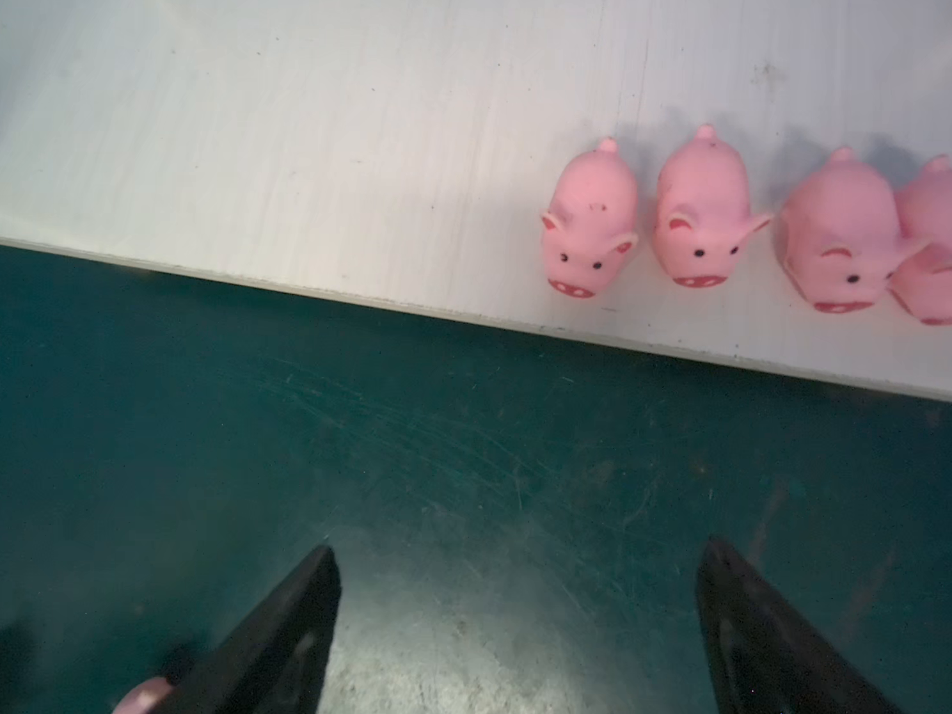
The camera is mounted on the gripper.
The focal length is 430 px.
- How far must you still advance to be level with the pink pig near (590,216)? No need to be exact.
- 84mm
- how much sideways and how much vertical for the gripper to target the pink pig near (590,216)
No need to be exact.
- Right 31mm and up 53mm
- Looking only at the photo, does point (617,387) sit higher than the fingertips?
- Yes
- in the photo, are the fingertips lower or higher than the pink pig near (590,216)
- Lower
